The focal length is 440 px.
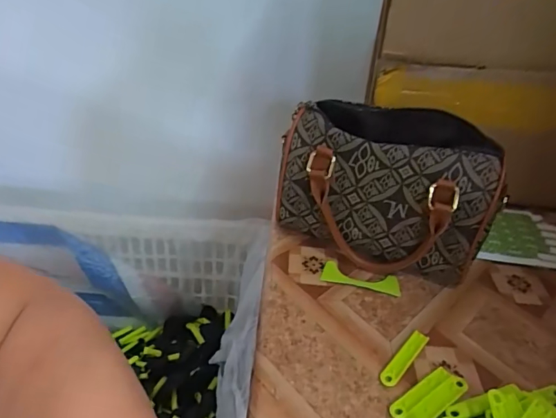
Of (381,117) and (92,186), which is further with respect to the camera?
(92,186)

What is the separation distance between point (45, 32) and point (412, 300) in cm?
106.3

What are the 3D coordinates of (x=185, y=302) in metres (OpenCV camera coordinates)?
(-0.258, 0.261, 1.225)

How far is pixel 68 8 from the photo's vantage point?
3.191 feet

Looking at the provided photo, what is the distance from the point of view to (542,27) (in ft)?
1.696

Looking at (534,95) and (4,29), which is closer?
(534,95)

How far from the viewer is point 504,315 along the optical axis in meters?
0.471

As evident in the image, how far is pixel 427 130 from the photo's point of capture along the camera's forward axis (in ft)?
1.606

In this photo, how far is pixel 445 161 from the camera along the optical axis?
1.430 ft

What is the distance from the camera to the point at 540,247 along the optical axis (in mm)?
568

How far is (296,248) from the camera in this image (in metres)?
0.535

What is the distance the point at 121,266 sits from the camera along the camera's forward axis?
114.6 centimetres

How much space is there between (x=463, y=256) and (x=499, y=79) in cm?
25.3

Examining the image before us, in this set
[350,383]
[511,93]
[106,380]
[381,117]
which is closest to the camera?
[106,380]

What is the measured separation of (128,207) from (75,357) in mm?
1232

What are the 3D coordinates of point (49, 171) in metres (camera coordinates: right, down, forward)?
(-0.691, -0.112, 1.328)

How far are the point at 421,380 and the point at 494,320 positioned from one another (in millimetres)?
129

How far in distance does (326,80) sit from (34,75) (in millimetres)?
789

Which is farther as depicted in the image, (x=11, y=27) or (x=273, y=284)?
(x=11, y=27)

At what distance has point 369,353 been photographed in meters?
0.412

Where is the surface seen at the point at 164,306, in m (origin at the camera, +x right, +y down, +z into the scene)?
(-0.316, 0.273, 1.226)

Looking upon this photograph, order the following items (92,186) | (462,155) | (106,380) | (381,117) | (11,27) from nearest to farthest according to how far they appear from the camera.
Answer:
(106,380), (462,155), (381,117), (11,27), (92,186)

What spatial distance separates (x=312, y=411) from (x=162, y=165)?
3.536 ft
